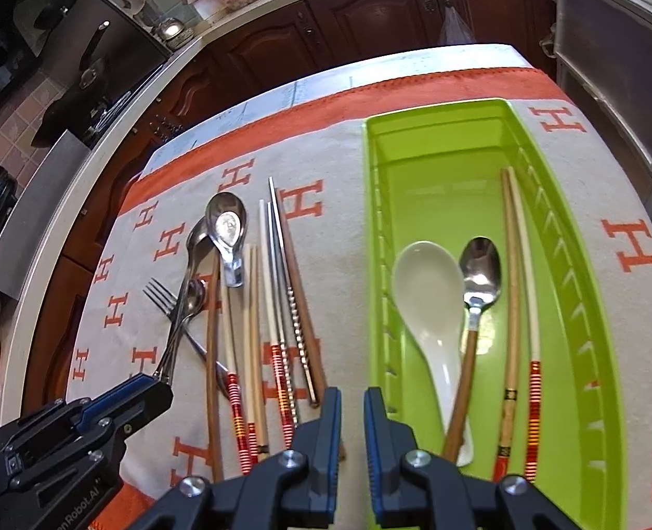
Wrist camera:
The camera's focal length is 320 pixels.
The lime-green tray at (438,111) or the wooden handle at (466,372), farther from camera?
the lime-green tray
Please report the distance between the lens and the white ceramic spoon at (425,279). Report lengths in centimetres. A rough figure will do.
17 cm
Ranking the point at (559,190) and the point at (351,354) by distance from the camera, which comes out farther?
the point at (351,354)
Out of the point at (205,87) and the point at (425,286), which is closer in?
the point at (425,286)
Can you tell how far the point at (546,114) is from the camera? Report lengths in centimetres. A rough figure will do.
23 cm
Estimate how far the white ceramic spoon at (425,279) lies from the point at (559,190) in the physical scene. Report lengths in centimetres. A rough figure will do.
10 cm
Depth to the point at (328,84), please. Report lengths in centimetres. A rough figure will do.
40 cm
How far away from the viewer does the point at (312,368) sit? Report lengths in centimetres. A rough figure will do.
19 cm
